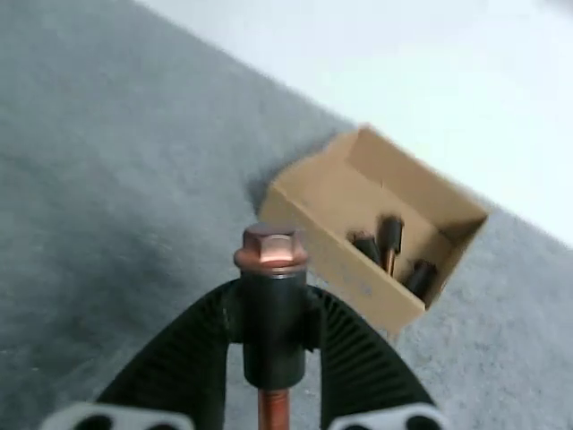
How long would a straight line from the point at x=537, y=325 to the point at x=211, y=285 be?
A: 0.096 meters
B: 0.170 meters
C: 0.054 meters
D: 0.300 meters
D
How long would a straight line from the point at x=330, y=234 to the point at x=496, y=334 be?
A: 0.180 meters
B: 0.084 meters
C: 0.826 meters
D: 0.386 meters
A
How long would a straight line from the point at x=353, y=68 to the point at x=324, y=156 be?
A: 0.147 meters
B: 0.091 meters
A
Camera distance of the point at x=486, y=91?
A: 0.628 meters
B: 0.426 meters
B
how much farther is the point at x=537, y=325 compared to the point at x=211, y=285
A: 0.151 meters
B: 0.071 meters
B
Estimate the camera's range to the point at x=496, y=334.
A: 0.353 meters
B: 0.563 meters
A
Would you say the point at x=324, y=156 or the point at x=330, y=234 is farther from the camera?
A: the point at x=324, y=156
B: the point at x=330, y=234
A
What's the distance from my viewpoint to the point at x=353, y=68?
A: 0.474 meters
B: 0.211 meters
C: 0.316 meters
A
